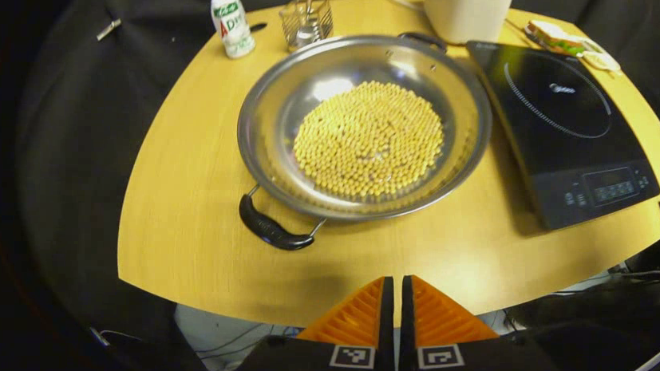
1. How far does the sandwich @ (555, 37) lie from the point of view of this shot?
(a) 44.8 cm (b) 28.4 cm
(b) 28.4 cm
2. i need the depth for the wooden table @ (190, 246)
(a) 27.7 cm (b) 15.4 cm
(a) 27.7 cm
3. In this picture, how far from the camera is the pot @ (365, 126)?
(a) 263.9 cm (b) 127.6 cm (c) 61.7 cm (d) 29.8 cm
(d) 29.8 cm
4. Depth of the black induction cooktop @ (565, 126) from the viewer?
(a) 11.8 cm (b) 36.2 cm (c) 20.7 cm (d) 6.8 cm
(c) 20.7 cm
